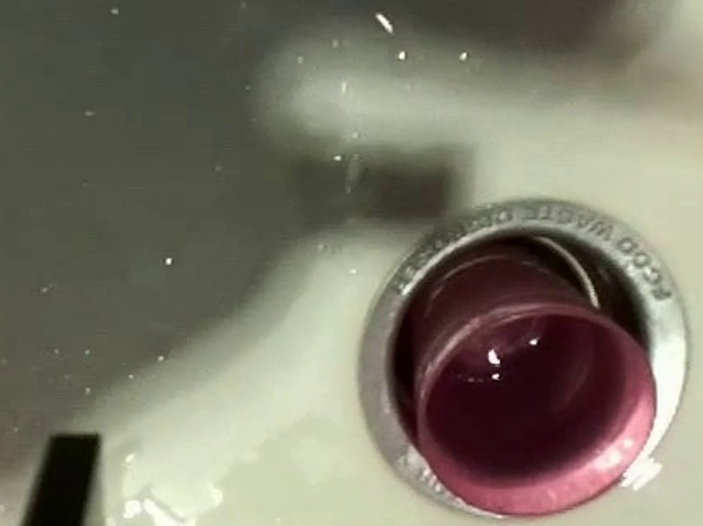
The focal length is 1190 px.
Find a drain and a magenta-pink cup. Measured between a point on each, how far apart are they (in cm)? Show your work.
Drain: pixel (557, 232), depth ≈ 39.5 cm
Magenta-pink cup: pixel (530, 383), depth ≈ 39.9 cm
Gap in the image plane ≈ 5.1 cm
Depth gap = 39.9 - 39.5 = 0.4 cm
Total distance = √(gap in the image plane² + depth gap²) = √(5.1² + 0.4²) = 5.1 cm
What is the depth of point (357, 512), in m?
0.415
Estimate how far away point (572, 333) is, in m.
0.391
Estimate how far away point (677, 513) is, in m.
0.419
